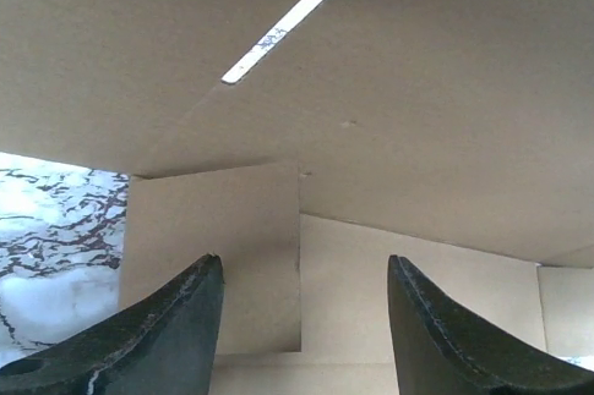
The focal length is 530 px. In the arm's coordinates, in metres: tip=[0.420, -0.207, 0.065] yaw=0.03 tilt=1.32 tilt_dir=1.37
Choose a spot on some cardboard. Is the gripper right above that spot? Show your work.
Cardboard: at (225, 213)
Spot straight below the gripper: (267, 278)
Gap right in the image ≈ -0.010 m
Gap up in the image ≈ 0.021 m
Image right, in the arm's axes = (cos(yaw), sin(yaw)) = (cos(0.03), sin(0.03)) = (1.000, 0.030)
Image up, in the arm's axes = (-sin(yaw), cos(yaw)) = (-0.030, 1.000)
Move = gap right × image right + gap up × image up = -0.010 × (1.000, 0.030) + 0.021 × (-0.030, 1.000) = (-0.011, 0.021) m
New position = tip + move = (0.420, -0.207) + (-0.011, 0.021) = (0.409, -0.186) m
Length of the move = √((-0.011)² + 0.021²) = 0.024 m
Lined up (within 0.02 m)? 0.024 ≥ 0.02, so no
